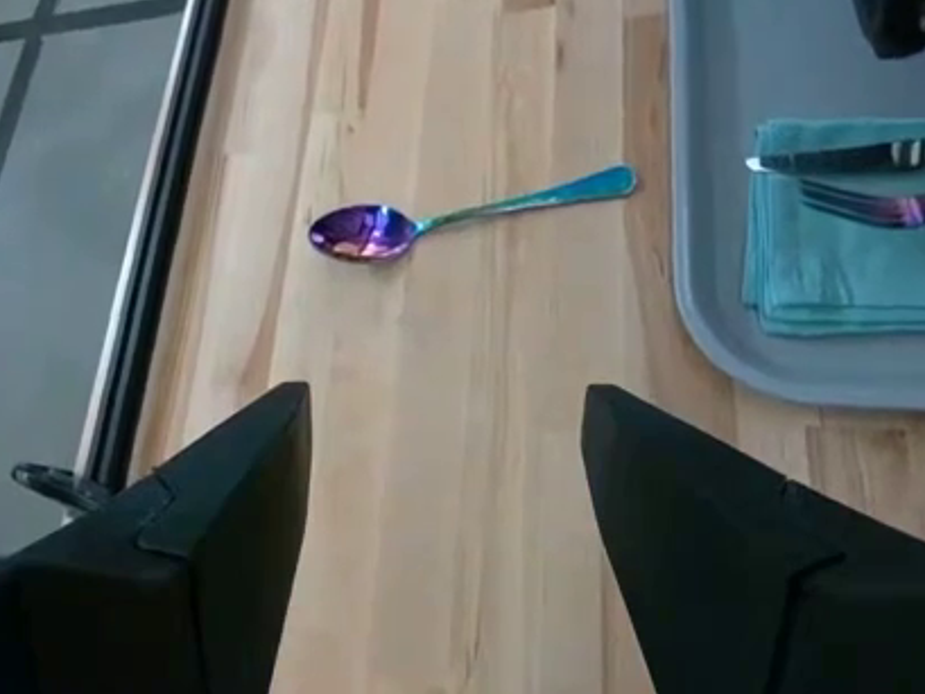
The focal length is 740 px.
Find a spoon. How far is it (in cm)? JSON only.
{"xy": [365, 231], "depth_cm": 46.9}
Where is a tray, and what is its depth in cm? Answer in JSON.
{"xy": [772, 50], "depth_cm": 43.8}
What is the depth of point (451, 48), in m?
0.523
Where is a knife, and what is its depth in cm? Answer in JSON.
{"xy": [901, 154], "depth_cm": 38.5}
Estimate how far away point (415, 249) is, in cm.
47.6
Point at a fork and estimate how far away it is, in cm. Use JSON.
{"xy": [912, 211], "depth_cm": 37.4}
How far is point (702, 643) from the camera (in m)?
0.076
